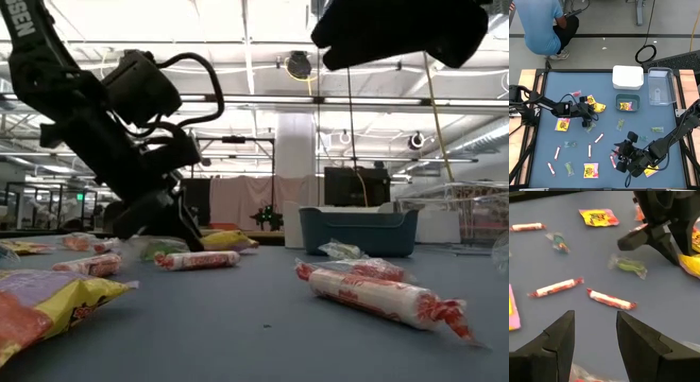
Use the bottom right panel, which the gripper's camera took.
[INFO] the pink-white stick at column 611, row 299 offset from gripper (L/R) (inches): 1.4 right
[INFO] the pink-white stick at column 611, row 299 ahead of fingertips along the approach axis (inches): 5.8
